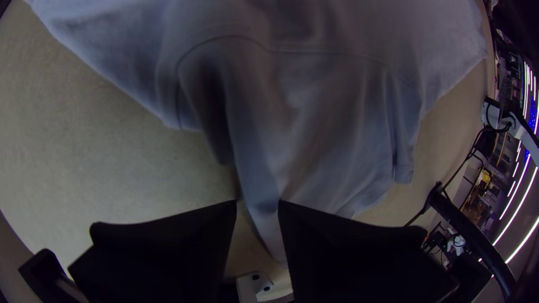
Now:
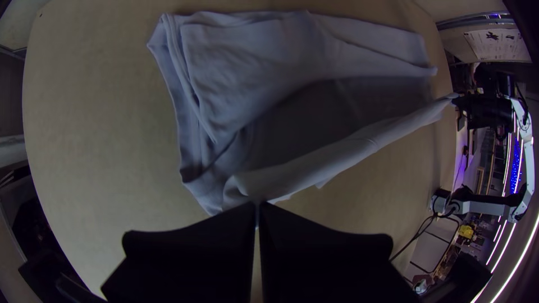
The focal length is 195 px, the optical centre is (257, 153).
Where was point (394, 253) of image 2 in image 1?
[451, 174]
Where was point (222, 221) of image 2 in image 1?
on the gripper
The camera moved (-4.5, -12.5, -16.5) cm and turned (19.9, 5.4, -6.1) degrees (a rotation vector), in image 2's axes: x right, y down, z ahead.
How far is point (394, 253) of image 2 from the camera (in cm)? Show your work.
In image 1: (451, 174)
Lens distortion: too large to triangulate
Depth by eye ≈ 38.9 cm
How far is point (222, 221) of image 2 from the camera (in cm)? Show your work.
In image 1: it moves with the camera, so can't triangulate
Depth by eye ≈ 6.9 cm
